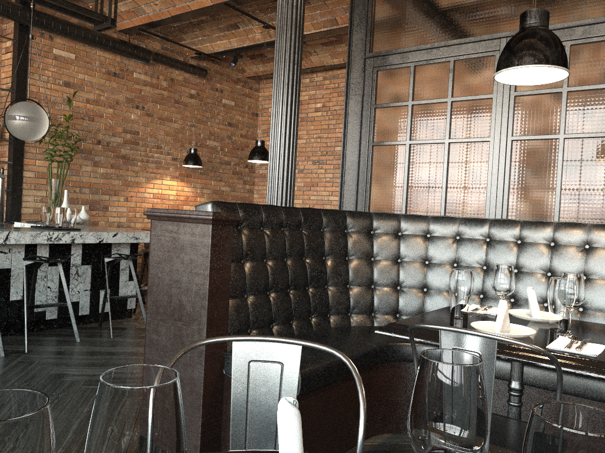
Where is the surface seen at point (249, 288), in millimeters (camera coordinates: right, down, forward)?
(-271, 313, 2654)

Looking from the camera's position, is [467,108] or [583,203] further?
[467,108]

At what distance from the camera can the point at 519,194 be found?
3.55 meters

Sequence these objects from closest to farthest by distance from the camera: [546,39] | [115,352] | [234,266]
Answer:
[546,39]
[234,266]
[115,352]

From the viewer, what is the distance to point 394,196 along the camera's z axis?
4095mm

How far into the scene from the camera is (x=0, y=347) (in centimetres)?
385

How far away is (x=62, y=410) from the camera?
2920 millimetres

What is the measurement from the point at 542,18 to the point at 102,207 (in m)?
6.12

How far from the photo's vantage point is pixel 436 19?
391cm

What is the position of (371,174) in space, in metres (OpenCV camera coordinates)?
(0.56, -0.42, 4.21)

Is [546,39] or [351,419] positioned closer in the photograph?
[546,39]

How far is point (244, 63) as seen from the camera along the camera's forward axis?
28.6ft

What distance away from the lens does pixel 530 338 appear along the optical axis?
75.4 inches

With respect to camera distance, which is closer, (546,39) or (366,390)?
(546,39)

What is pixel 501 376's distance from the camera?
258cm

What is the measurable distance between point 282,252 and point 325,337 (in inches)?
20.3

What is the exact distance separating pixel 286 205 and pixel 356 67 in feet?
4.70

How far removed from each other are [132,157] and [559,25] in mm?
5633

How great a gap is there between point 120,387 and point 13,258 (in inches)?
180

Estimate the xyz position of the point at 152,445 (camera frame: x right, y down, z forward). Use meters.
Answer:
(-0.13, 0.19, 0.45)

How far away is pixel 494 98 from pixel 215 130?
5.67 meters

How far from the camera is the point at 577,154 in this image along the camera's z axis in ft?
10.9

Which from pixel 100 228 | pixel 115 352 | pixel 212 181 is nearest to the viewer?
pixel 115 352
